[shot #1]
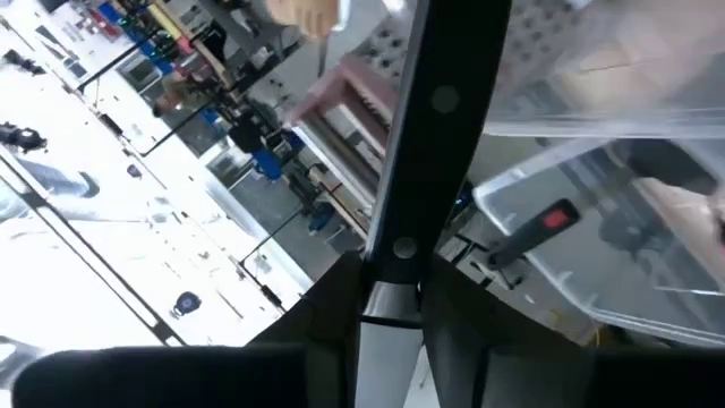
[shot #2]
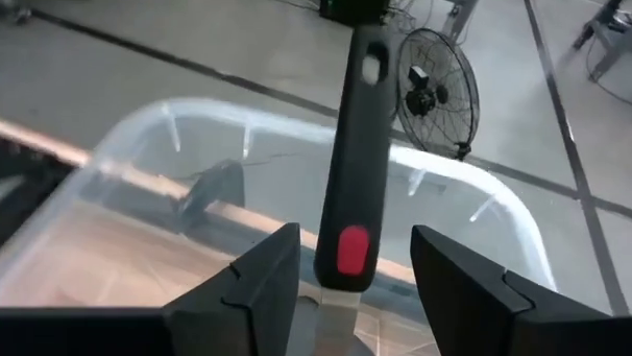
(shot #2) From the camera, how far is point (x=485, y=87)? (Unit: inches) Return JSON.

{"result_in": 93.4}

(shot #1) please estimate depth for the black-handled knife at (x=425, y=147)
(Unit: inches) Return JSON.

{"result_in": 3.2}

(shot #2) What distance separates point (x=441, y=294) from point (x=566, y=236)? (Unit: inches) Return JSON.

{"result_in": 74.7}

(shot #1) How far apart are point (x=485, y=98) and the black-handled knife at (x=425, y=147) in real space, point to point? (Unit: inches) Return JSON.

{"result_in": 0.6}

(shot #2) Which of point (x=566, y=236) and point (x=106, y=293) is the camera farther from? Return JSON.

{"result": "point (x=566, y=236)"}

